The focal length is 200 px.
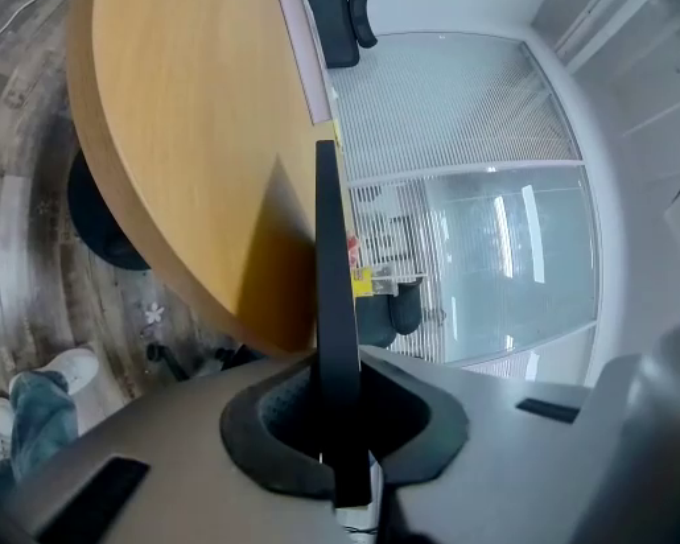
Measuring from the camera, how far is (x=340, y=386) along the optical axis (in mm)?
79

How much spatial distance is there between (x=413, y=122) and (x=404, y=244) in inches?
27.36

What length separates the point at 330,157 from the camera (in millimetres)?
128

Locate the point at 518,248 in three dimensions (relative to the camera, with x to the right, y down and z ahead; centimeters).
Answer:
(101.3, -10.5, 91.0)

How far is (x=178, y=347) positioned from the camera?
2.289 ft

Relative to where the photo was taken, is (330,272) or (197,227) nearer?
(197,227)

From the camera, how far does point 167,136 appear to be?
5.0cm

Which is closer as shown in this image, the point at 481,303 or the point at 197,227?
the point at 197,227

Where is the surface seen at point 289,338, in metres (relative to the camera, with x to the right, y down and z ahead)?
(-0.035, 0.048, 0.138)

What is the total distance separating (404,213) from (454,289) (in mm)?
493

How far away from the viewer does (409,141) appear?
2.958 feet

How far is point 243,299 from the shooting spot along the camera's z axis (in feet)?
0.315

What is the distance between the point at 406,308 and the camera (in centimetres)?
84.7

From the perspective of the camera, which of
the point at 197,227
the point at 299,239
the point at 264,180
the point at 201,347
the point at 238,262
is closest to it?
the point at 197,227

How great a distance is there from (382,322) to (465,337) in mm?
562

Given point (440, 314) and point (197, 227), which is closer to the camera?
point (197, 227)

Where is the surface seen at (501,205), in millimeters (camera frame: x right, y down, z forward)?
(902, -349, 896)

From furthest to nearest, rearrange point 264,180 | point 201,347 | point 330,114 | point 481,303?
point 481,303 > point 201,347 > point 330,114 > point 264,180

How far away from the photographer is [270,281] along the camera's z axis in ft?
0.408

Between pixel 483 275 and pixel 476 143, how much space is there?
0.739m

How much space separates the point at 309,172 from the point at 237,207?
184 mm

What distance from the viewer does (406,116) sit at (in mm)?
882

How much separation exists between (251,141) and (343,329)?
0.426 feet
